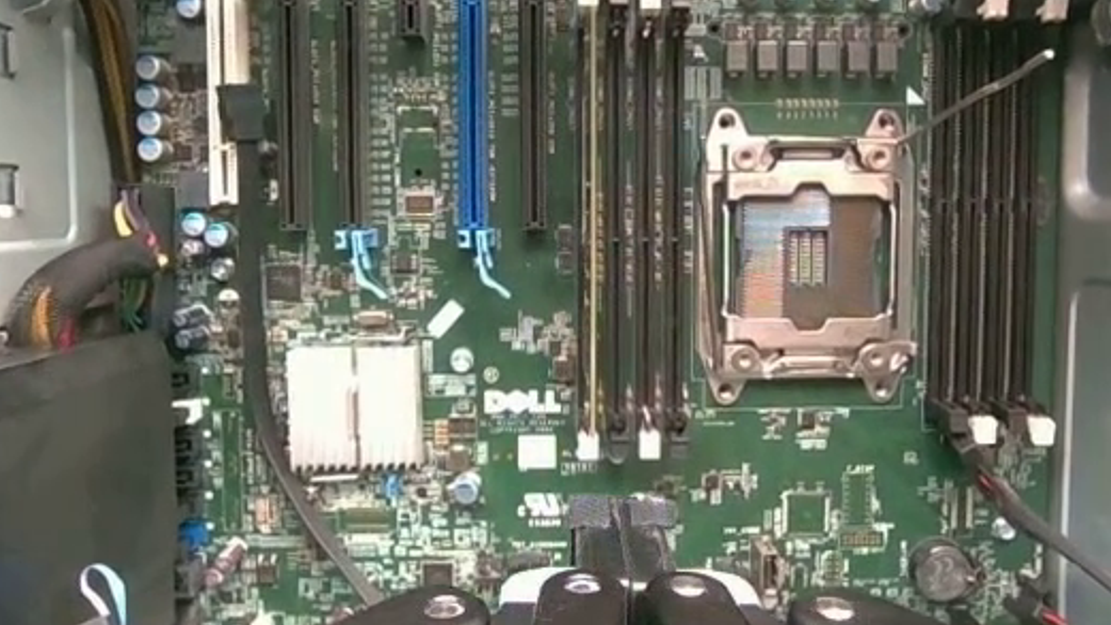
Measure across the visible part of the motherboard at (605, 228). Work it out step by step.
Real size ≈ 30.6 cm
Opposite edges: (180, 239), (1049, 218)
Apparent size = √((1049 − 180)² + (239 − 218)²) = 869 px
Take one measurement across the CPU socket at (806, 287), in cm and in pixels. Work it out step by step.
Real size ≈ 8.4 cm
Opposite edges: (806, 137), (806, 378)
Apparent size = 378 − 137 = 241 px
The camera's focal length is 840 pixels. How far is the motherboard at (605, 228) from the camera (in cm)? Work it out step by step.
Distance = focal length × real size / apparent size = 840 × 30.6 / 869 = 29.6 cm
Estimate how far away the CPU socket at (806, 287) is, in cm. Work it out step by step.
Distance = focal length × real size / apparent size = 840 × 8.4 / 241 = 29.3 cm
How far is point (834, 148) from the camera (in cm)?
29.2
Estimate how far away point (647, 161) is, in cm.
29.1
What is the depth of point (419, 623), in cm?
9.6
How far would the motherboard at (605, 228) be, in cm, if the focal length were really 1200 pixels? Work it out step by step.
Distance = focal length × real size / apparent size = 1200 × 30.6 / 869 = 42.3 cm
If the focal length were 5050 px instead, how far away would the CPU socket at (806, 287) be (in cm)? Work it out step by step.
Distance = focal length × real size / apparent size = 5050 × 8.4 / 241 = 176.0 cm
